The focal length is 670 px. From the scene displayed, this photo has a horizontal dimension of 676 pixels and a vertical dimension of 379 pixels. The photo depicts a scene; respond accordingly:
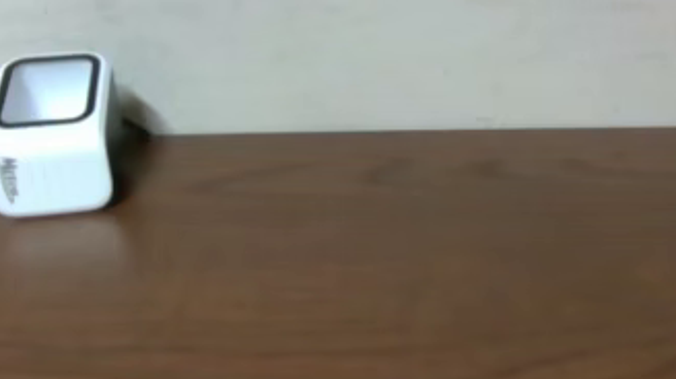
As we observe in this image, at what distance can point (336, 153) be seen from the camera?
58.0 centimetres

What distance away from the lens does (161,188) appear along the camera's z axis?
53.9cm

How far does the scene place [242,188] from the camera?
0.533 metres

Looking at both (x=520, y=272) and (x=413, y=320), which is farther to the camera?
(x=520, y=272)

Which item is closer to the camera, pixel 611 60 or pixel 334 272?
pixel 334 272

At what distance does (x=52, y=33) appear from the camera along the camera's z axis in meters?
0.587

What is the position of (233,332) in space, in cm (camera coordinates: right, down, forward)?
(-5.8, 8.1, 37.4)

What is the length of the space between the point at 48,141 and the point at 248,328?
0.212m

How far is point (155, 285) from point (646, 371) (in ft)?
0.946

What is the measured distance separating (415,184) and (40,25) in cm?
34.4

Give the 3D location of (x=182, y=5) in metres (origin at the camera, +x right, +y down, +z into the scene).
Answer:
(-0.128, -0.152, 0.570)

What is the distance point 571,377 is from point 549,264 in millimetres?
104

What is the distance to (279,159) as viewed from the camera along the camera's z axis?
1.892ft

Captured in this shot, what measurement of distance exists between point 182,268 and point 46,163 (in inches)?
5.24

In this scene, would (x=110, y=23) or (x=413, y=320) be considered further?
(x=110, y=23)

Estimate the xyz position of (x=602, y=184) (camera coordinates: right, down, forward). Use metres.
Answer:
(0.206, -0.004, 0.510)

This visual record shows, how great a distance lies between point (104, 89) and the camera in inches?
20.40

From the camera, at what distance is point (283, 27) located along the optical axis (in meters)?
0.575

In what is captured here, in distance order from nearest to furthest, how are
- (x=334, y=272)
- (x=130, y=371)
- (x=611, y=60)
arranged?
(x=130, y=371) < (x=334, y=272) < (x=611, y=60)

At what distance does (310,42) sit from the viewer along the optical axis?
0.580 meters

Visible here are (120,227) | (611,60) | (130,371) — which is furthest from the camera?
(611,60)

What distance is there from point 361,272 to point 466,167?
17.0cm

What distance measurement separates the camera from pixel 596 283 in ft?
1.309
